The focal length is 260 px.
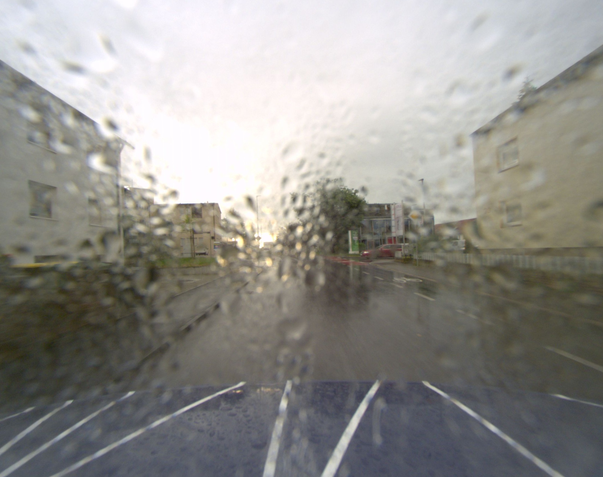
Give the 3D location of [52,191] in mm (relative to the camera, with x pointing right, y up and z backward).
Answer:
(-9766, 1841, -9973)

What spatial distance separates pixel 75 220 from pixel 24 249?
2453 mm

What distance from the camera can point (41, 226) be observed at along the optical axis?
30.6 ft

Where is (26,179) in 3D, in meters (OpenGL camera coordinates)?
(-9.69, 2.05, -8.91)

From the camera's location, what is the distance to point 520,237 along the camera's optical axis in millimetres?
12852

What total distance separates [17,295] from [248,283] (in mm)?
8161

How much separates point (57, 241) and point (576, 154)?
784 inches

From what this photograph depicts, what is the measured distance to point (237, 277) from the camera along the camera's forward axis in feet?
43.4

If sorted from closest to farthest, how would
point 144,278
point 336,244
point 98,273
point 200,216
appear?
point 98,273 < point 144,278 < point 336,244 < point 200,216

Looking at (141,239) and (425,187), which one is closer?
(141,239)

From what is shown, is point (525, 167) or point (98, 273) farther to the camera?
point (525, 167)

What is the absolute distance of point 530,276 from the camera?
25.5 ft

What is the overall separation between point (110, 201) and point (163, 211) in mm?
46860

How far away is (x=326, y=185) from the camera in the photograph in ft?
116

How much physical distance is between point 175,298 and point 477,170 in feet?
55.5

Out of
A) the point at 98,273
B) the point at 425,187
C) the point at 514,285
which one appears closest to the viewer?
the point at 98,273

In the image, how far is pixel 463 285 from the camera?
8.73m

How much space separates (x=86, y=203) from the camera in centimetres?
1147

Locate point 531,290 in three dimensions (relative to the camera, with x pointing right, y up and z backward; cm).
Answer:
(629, -145, -752)

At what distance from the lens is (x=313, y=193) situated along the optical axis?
3834cm

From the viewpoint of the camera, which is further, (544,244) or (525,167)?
(525,167)

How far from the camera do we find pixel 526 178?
490 inches

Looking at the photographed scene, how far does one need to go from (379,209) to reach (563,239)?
38.3 metres
